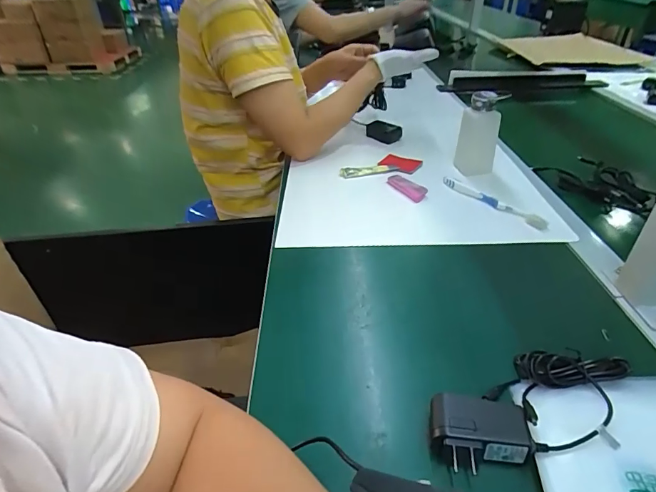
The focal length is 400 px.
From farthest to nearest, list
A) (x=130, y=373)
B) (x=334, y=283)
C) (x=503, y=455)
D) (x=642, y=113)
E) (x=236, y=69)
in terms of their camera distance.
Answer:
(x=642, y=113)
(x=236, y=69)
(x=334, y=283)
(x=503, y=455)
(x=130, y=373)

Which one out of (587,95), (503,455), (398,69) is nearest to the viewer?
(503,455)

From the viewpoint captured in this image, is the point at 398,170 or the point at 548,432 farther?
the point at 398,170

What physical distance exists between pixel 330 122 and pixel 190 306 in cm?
49.0

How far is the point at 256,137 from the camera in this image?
805mm

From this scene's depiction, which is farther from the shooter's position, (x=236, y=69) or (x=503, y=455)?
(x=236, y=69)

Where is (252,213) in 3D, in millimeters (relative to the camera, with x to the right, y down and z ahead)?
(-160, -69, 859)

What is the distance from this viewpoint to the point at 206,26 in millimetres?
661

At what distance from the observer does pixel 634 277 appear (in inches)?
17.49

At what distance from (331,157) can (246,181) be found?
0.18m

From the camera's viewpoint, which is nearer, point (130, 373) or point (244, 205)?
point (130, 373)

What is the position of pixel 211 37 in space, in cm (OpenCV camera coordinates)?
(-19.1, -34.1, 66.3)

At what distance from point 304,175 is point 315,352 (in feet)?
1.35

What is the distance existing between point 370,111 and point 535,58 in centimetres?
116.8

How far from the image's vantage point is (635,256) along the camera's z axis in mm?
440

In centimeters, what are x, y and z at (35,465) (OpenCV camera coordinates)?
(-12.6, 9.5, 17.6)

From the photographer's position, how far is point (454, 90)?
1188 mm

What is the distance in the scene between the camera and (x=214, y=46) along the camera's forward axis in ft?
2.15

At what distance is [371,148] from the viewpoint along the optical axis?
0.84 meters

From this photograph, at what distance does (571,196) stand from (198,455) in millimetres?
684

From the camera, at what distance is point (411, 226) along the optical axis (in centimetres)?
73.5

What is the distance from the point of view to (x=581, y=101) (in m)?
1.23

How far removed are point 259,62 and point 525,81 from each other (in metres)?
0.88
